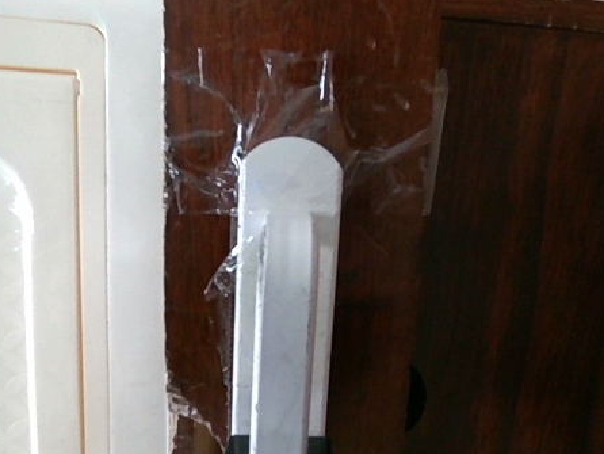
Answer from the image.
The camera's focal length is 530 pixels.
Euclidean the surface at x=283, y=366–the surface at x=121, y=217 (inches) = 5.2
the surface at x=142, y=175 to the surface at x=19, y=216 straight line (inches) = 2.2
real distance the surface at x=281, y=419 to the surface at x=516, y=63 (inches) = 6.8
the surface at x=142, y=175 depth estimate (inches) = 9.0
